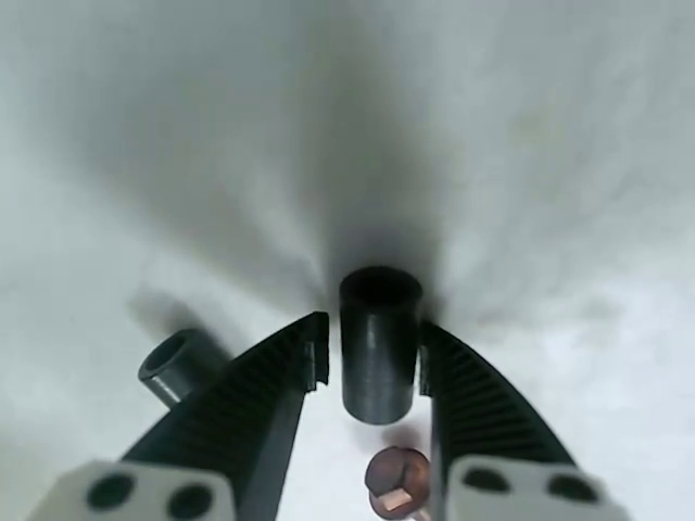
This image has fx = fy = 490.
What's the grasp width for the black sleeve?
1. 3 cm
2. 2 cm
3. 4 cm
2. 2 cm

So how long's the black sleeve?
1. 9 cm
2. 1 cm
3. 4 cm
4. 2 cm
3. 4 cm

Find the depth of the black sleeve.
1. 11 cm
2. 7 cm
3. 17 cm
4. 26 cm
1. 11 cm

